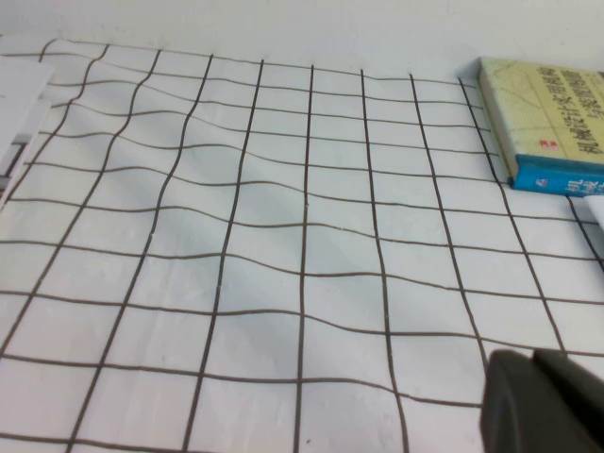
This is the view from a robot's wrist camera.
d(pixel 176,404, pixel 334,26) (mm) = 380
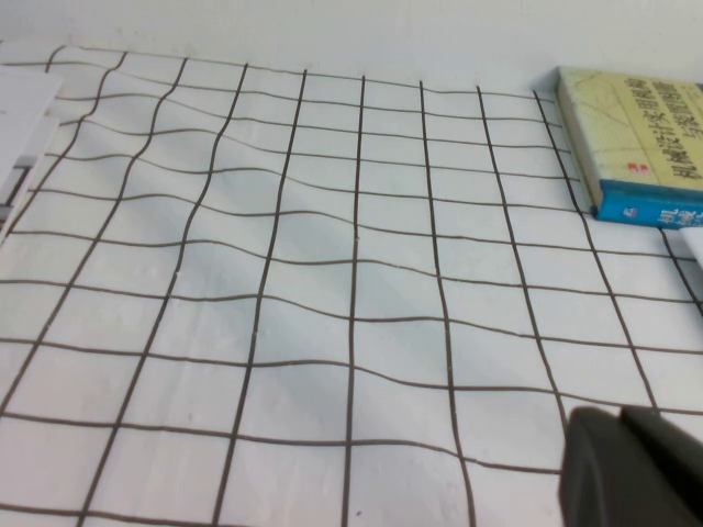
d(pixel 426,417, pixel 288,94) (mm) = 305
